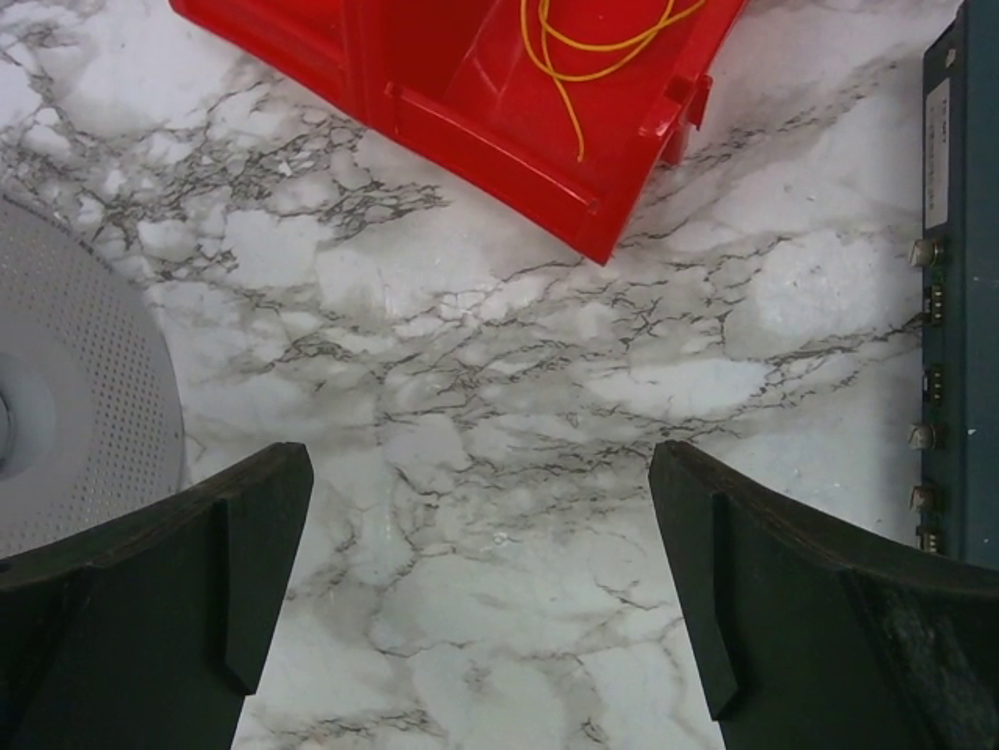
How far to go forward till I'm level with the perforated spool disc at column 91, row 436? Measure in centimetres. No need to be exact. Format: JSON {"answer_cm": 9}
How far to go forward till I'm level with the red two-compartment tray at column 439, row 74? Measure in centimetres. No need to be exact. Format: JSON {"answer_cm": 19}
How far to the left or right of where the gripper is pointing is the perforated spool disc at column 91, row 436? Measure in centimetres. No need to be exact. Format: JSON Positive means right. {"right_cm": -19}
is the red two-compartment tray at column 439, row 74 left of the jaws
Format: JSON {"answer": true}
